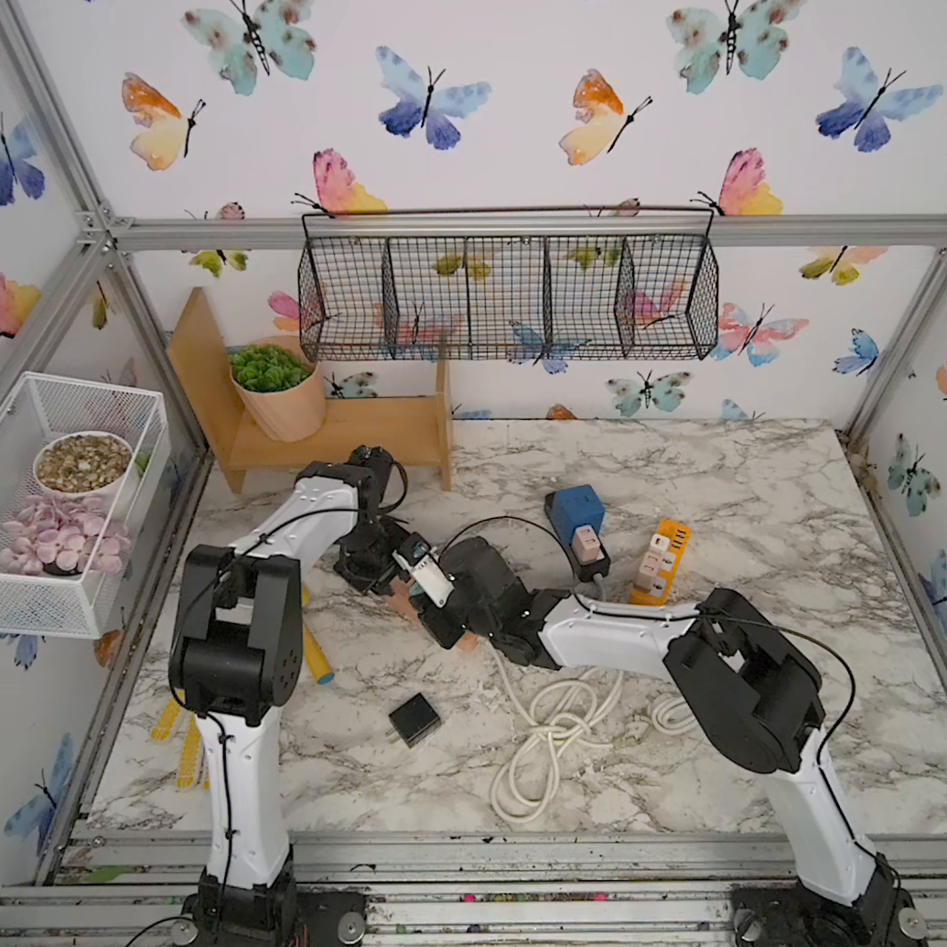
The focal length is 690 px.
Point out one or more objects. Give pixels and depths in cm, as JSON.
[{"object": "black plug adapter", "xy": [413, 718], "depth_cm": 88.4}, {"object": "white wire basket", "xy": [59, 530], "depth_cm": 63.2}, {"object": "potted green plant", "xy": [278, 382], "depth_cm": 103.1}, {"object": "pink succulent flowers", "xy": [48, 533], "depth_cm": 63.1}, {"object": "pink plug adapter", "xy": [586, 547], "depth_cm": 99.0}, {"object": "black wire basket", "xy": [644, 283], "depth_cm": 100.1}]
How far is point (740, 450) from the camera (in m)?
1.206
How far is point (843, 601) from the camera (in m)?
1.022
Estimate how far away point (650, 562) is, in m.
0.970
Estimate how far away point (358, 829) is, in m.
0.823
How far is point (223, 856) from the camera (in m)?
0.629
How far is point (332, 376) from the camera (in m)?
1.202
